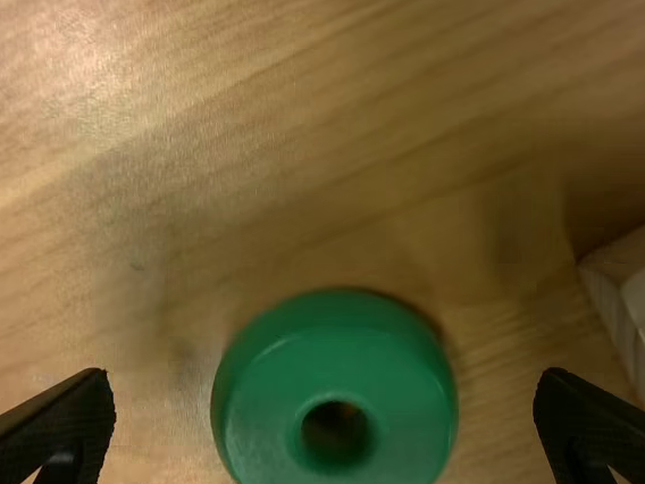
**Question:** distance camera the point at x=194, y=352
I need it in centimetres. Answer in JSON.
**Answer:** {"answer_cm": 11.3}

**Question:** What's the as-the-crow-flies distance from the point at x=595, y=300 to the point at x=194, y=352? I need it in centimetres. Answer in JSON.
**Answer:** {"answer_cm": 10.0}

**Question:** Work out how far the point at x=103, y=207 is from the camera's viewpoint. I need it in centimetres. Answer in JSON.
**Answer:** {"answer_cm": 10.5}

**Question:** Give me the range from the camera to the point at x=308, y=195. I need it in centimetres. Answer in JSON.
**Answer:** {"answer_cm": 10.5}

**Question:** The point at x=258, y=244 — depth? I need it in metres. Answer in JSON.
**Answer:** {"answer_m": 0.107}

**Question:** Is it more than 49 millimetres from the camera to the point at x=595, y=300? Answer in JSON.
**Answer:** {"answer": true}

